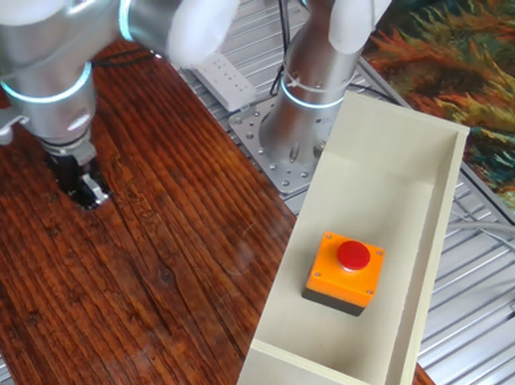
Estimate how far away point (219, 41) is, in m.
0.64
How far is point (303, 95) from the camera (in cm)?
109.6
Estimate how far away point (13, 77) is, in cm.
62.7
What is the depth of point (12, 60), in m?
0.60
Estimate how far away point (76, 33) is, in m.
0.60
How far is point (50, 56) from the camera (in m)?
0.60
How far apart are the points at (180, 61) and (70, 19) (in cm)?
11.7
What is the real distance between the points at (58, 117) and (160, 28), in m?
0.16
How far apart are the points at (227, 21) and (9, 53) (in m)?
0.22
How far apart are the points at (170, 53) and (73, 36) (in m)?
0.10
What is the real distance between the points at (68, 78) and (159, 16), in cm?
11.8
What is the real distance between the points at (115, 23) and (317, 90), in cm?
55.1
